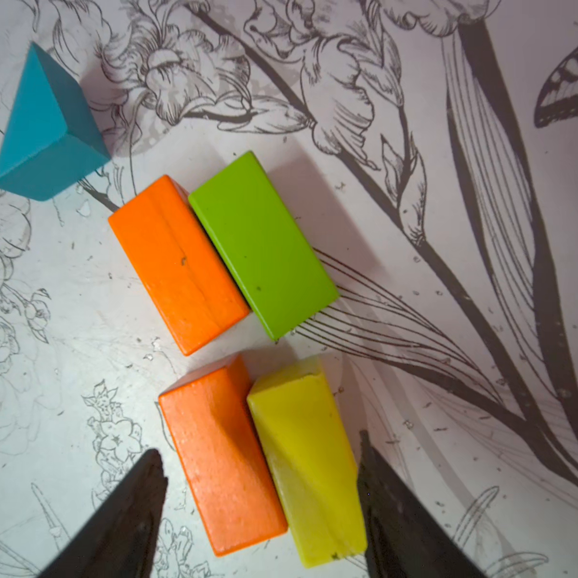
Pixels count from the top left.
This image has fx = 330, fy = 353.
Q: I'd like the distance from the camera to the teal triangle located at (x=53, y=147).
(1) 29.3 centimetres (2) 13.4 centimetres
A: 2
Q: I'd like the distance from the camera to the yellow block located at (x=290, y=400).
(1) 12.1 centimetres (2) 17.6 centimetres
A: 1
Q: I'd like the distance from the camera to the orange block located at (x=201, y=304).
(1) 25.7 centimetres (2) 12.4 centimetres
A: 2
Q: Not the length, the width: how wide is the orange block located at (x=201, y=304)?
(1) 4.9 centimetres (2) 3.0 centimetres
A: 2
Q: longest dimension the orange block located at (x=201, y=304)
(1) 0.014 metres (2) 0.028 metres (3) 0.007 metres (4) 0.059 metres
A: 4
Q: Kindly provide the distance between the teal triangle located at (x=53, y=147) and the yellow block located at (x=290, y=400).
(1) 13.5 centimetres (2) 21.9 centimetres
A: 1
